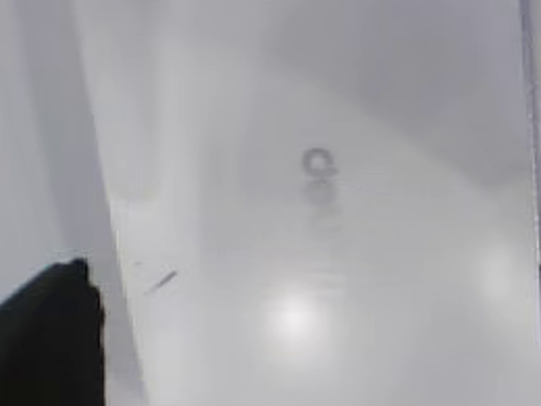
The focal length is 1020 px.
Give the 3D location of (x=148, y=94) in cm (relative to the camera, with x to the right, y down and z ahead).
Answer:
(-1.8, -1.6, 15.1)

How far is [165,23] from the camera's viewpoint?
0.15 meters

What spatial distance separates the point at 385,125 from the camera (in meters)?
0.15

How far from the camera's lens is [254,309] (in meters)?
0.16

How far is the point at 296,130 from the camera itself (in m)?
0.15

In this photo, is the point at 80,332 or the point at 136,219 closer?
the point at 80,332

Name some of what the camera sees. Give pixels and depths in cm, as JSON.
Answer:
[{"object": "eraser", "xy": [308, 136], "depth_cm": 15.1}]

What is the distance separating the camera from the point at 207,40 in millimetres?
149

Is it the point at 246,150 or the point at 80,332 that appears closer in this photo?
the point at 80,332

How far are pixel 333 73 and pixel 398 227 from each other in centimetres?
2.5

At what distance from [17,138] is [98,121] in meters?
0.04

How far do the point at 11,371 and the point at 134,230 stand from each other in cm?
6.0

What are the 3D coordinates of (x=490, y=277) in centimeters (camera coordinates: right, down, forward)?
(3.4, 1.2, 15.6)

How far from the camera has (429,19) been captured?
14.6cm

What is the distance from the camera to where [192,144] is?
0.15 meters

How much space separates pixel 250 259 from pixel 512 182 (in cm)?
4.1

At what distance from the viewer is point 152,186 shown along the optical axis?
0.15 meters
